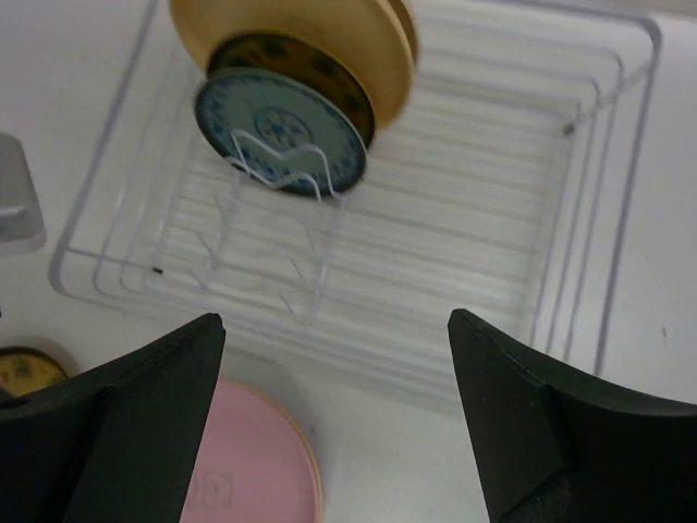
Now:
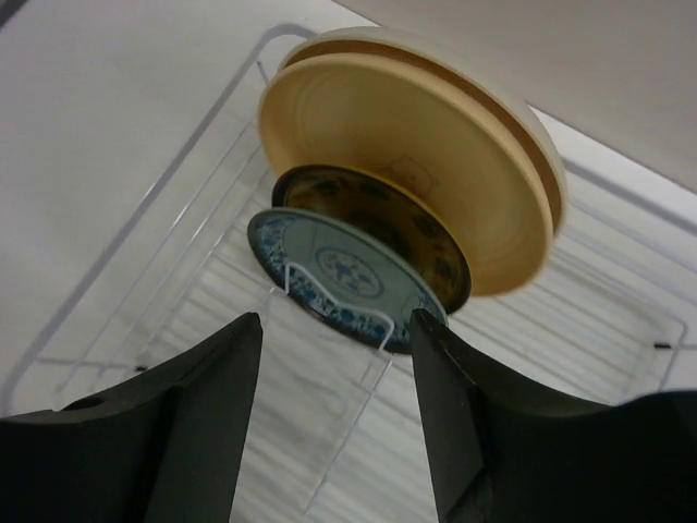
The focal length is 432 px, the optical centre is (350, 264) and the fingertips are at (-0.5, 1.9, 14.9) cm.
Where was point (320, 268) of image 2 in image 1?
[262, 137]
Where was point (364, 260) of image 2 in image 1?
[290, 112]
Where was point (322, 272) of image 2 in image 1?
[265, 141]
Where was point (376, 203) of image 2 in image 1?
[282, 63]
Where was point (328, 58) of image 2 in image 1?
out of view
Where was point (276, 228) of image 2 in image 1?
[218, 113]
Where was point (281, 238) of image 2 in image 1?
[225, 120]
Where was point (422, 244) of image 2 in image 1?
[329, 84]
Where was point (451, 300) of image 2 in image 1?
[364, 127]
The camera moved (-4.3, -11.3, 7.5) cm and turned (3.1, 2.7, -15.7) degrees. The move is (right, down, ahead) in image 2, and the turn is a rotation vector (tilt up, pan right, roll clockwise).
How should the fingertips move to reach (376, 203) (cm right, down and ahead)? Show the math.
Match in image 1: (282, 63)
Lens distortion: small
With the camera's turn undone = (282, 63) rotated by (-3.1, -2.7, 15.7) degrees = (316, 76)
Shift in y = 76 - 203 = -127 px
Pixels from centre = 76 - 264 = -188 px
Depth = (focal length * move down - pixels from centre * move ahead) / shift = (432 * (-11.3) - (-188) * 7.5) / (-127) = (-4881.6 - (-1410)) / (-127) = -3471.6 / (-127) = 27.3 cm
Right of the camera = (x - centre x) * depth / focal length = (376 - 350) * 27.3 / 432 = 1.6 cm
Down from the camera = (y - centre y) * depth / focal length = (203 - 264) * 27.3 / 432 = -3.9 cm
From the fingertips = (right, down, depth) - fingertips = (1.6, -3.9, 27.3) - (-0.5, 1.9, 14.9) = (2.1, -5.8, 12.4) cm
Between the fingers? no
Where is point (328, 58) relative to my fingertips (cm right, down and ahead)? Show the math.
Match in image 1: out of view, so can't triangulate
Depth by eye ~ 20.8 cm
Right of the camera = (x - centre x) * depth / focal length = (328 - 350) * 20.8 / 432 = -1.1 cm
Down from the camera = (y - centre y) * depth / focal length = (58 - 264) * 20.8 / 432 = -9.9 cm
From the fingertips = (right, down, depth) - fingertips = (-1.1, -9.9, 20.8) - (-0.5, 1.9, 14.9) = (-0.6, -11.8, 5.9) cm
Between the fingers? no
